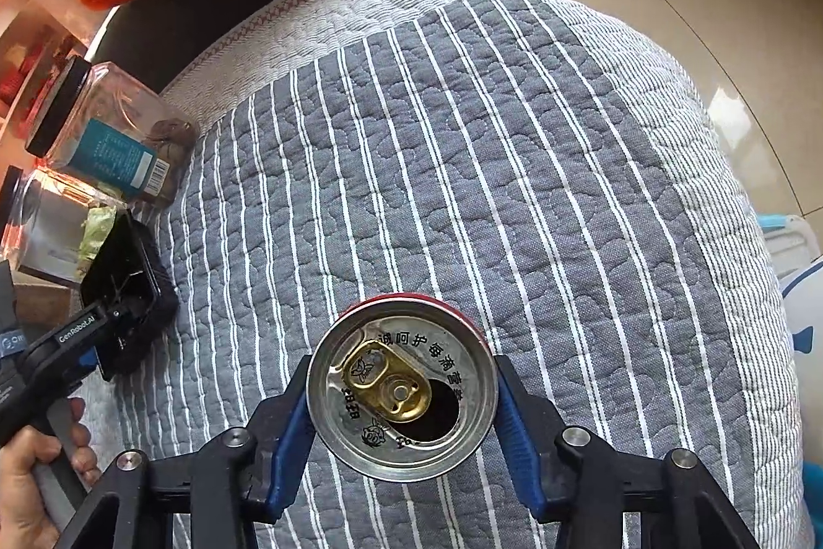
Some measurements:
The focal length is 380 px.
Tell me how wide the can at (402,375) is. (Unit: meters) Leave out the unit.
0.048
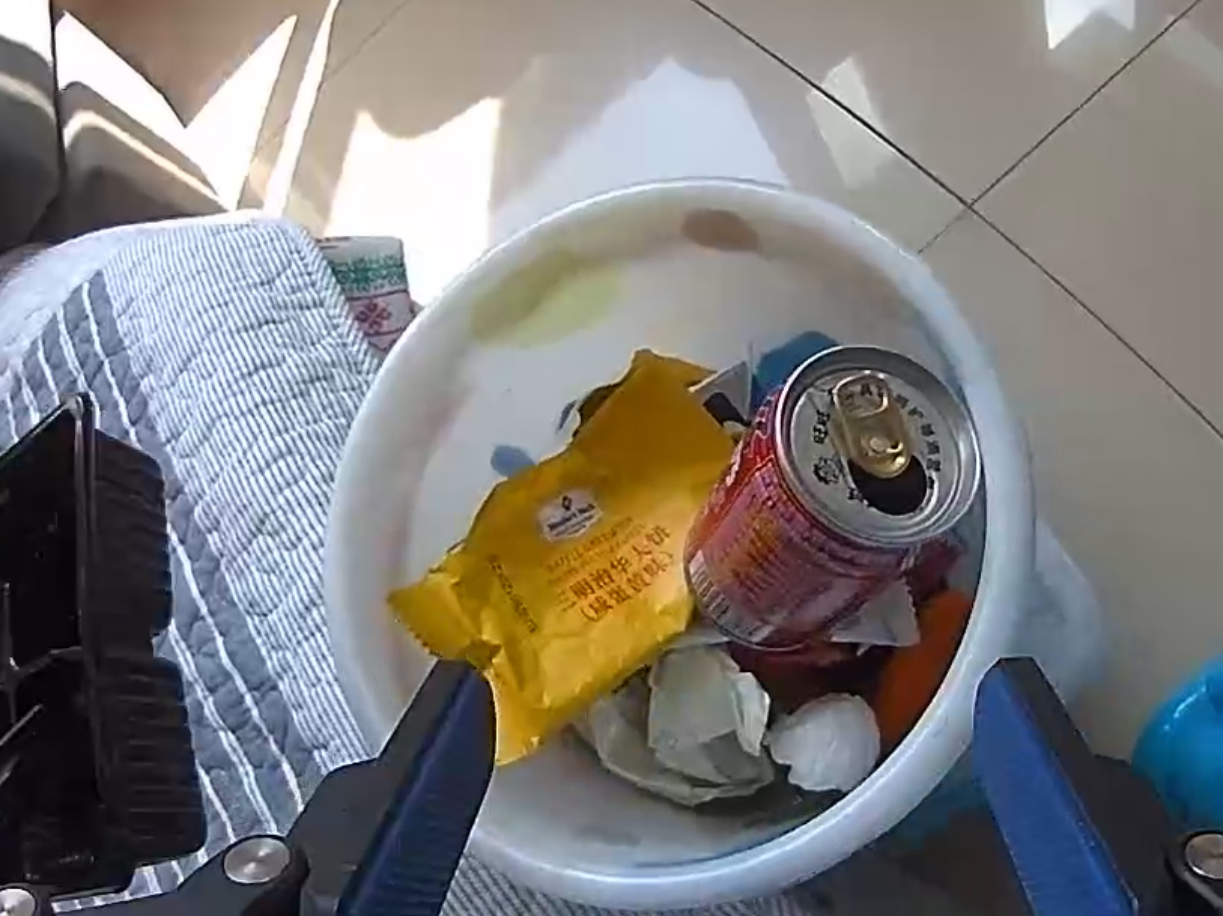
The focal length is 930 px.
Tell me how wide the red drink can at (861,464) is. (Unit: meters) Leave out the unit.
0.046
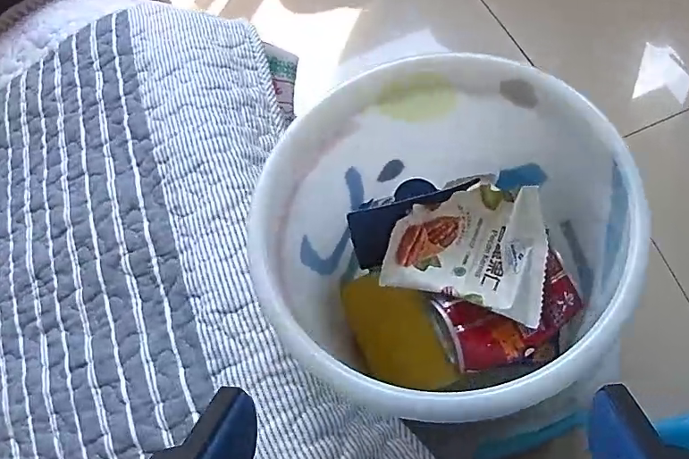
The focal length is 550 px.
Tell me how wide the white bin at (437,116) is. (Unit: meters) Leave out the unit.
0.183
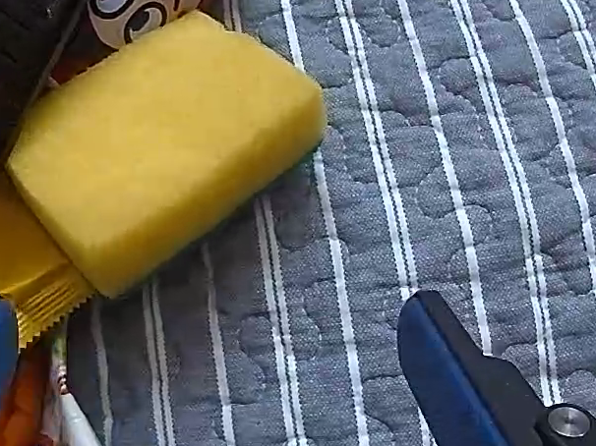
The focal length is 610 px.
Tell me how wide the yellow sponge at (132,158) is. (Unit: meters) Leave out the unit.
0.085
